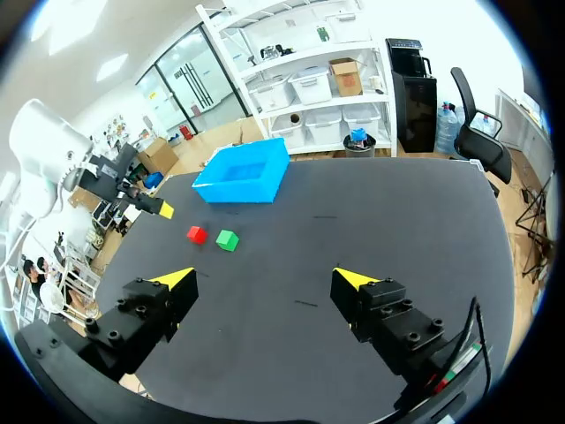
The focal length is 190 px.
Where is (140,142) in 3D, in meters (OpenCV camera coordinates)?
(-3.073, -1.491, 3.390)

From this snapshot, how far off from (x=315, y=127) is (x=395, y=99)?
808mm

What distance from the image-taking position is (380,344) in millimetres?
52

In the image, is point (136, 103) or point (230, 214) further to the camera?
point (136, 103)

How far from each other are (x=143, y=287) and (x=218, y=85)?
12.853 ft

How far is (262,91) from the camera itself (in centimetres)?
125.1

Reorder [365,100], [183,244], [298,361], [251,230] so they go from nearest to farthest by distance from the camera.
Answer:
[298,361] → [251,230] → [183,244] → [365,100]

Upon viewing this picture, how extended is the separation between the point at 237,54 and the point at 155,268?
328.5 cm

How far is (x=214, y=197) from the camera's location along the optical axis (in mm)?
476

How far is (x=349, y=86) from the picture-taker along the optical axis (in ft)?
3.36

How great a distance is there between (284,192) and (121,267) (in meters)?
0.63

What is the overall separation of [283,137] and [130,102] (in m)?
4.59

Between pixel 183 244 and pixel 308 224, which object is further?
pixel 183 244

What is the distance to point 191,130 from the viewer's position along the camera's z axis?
3928 mm

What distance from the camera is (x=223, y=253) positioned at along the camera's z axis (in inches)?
14.55

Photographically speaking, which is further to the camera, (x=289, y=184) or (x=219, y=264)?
(x=289, y=184)

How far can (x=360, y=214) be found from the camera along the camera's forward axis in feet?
1.01

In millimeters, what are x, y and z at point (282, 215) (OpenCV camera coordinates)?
(20, 19, 378)

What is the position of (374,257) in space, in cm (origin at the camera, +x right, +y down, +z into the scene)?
(15.6, 7.8, 24.7)

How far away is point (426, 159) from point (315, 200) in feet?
0.97

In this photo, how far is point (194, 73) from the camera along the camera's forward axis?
111.88 inches

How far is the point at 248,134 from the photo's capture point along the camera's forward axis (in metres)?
2.62

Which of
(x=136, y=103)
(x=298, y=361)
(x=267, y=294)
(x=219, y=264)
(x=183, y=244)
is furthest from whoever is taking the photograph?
(x=136, y=103)
